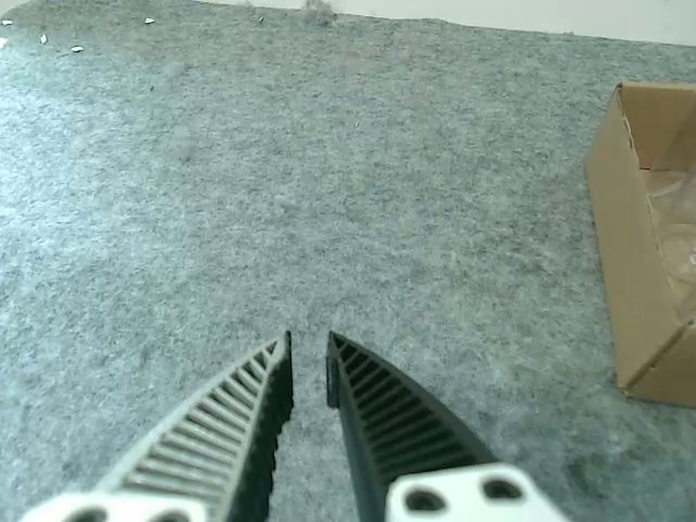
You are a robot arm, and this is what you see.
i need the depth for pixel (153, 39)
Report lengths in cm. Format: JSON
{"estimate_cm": 33.9}
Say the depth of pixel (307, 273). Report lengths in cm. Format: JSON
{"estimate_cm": 22.5}
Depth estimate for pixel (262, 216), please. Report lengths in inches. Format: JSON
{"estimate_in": 9.6}
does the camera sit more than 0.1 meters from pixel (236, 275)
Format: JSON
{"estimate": true}
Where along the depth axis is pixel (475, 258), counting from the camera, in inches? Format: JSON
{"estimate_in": 9.0}
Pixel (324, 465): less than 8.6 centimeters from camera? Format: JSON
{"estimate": false}
